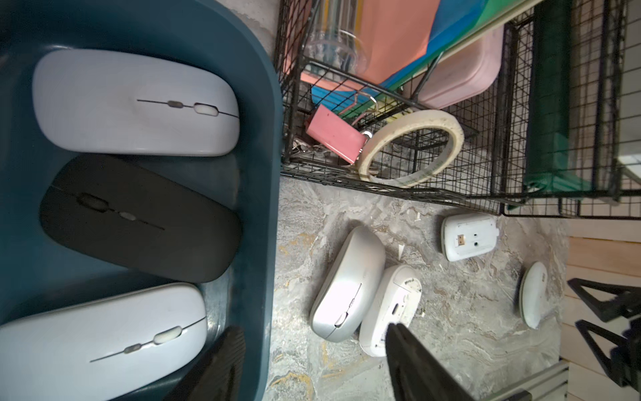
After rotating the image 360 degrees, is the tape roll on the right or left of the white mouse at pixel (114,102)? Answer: right
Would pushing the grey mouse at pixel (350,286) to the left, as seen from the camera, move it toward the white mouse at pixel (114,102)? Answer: yes
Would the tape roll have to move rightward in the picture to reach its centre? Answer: no
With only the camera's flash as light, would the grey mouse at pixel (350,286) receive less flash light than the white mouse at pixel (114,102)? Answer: yes
